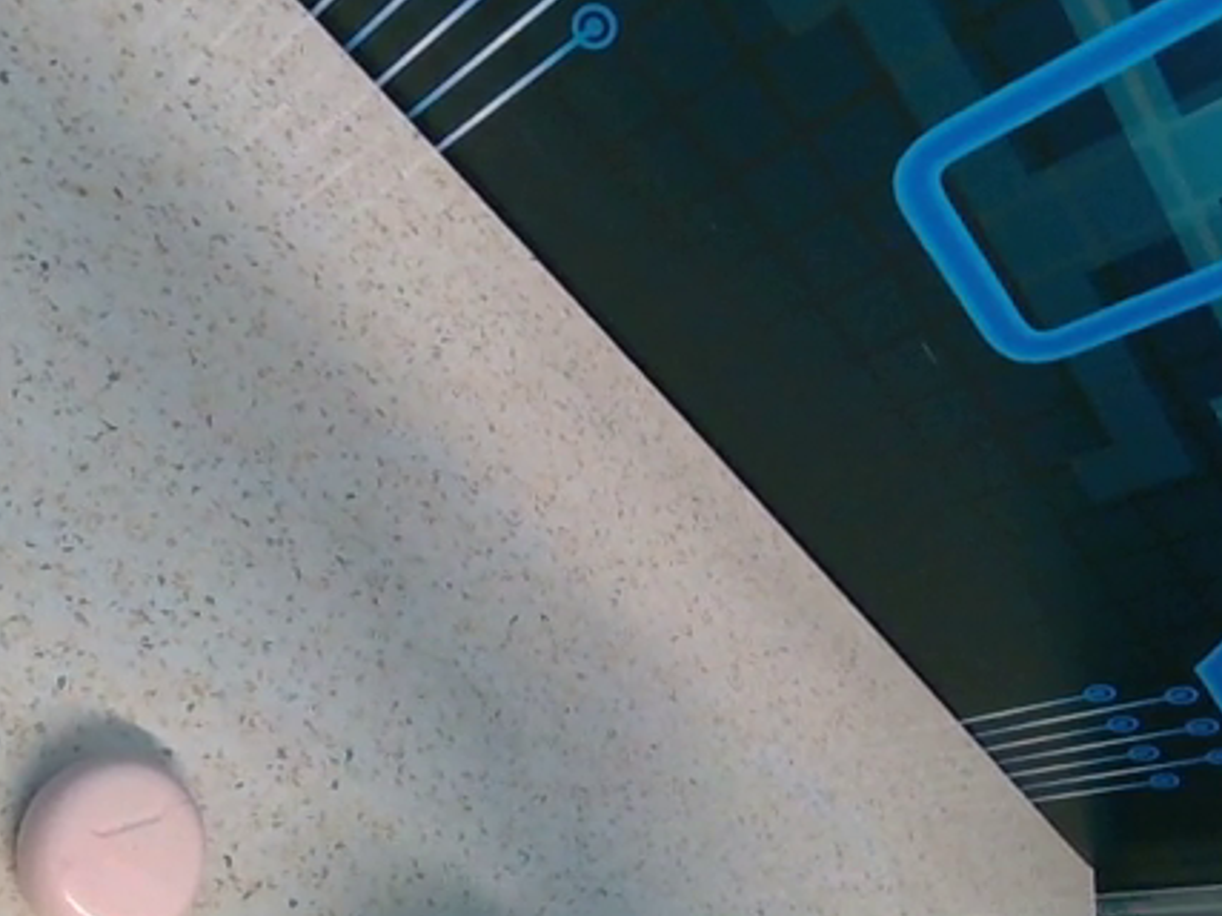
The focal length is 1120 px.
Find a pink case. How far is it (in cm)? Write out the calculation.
Position in the image: (110, 845)
Edges: (14, 851), (200, 858)
Apparent size = √((200 - 14)² + (858 - 851)²) = 186 px
True size ≈ 4.6 cm
Depth = focal length · true size / apparent size = 1120 · 4.6 / 186 = 27.7 cm
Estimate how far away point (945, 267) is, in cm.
47.6
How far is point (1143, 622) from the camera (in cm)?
61.7
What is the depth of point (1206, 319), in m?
0.465
